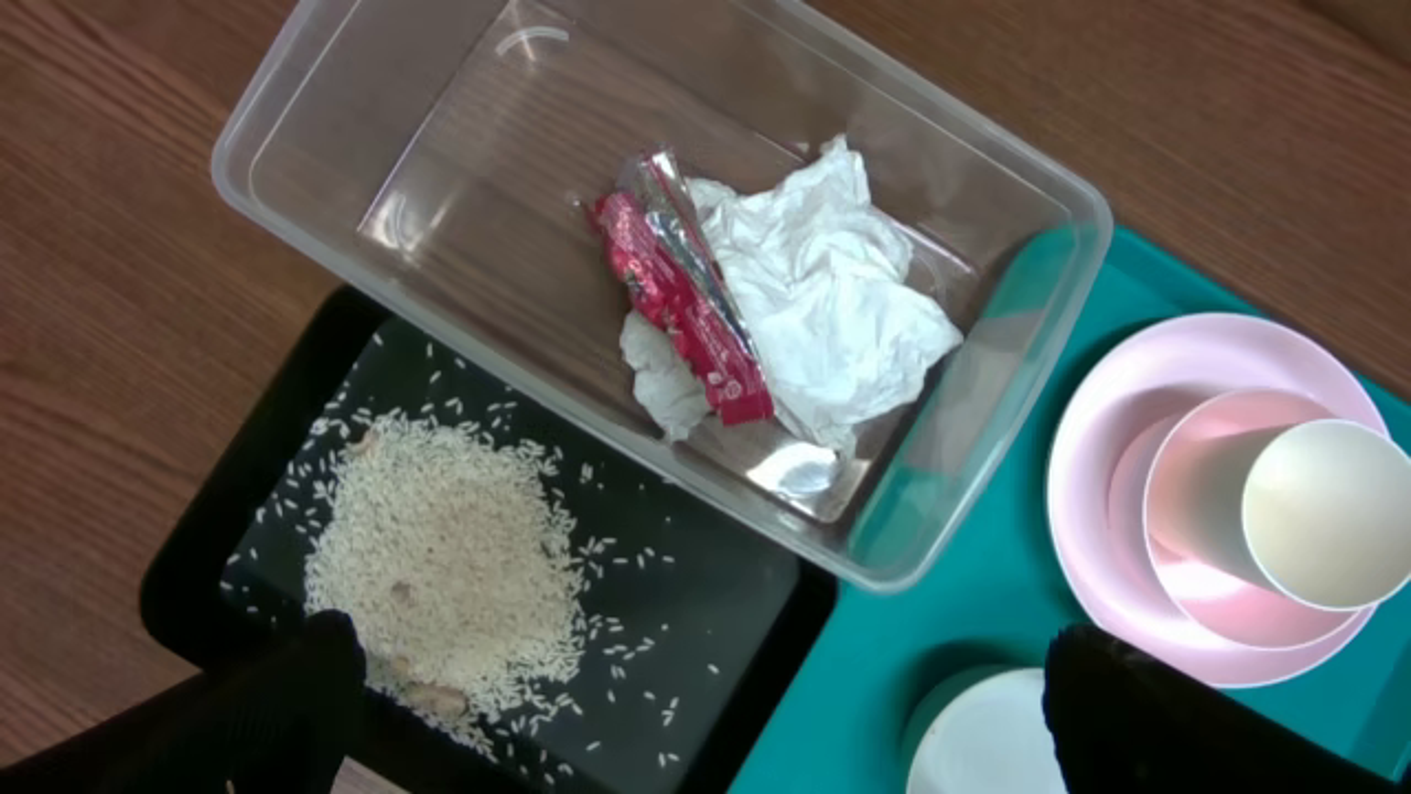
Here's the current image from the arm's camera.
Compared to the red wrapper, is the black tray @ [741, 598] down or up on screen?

down

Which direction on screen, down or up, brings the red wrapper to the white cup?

down

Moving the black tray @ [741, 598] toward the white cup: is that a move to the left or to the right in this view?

right

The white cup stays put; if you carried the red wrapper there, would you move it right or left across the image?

right

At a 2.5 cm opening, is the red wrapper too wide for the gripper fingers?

yes

